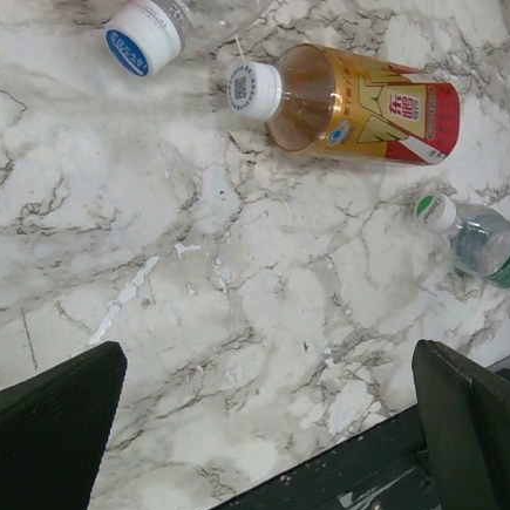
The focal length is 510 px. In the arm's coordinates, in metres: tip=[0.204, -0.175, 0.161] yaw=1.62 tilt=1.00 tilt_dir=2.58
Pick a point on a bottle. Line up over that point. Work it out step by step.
Bottle: pixel (344, 104)
Spot straight below the gripper: (71, 297)
Error right in the image: about 0.136 m
Error up in the image: about 0.106 m
Image right, in the arm's axes = (cos(yaw), sin(yaw)) = (cos(1.62), sin(1.62)) = (-0.049, 0.999)
Image up, in the arm's axes = (-sin(yaw), cos(yaw)) = (-0.999, -0.049)
Move = error right * image right + error up * image up = 0.136 * (-0.049, 0.999) + 0.106 * (-0.999, -0.049) = (-0.113, 0.131) m
New position = tip + move = (0.204, -0.175) + (-0.113, 0.131) = (0.091, -0.044) m
Distance to move = sqrt((-0.113)^2 + 0.131^2) = 0.173 m
Lined up before the move (within 0.02 m)? 0.173 >= 0.02, so no
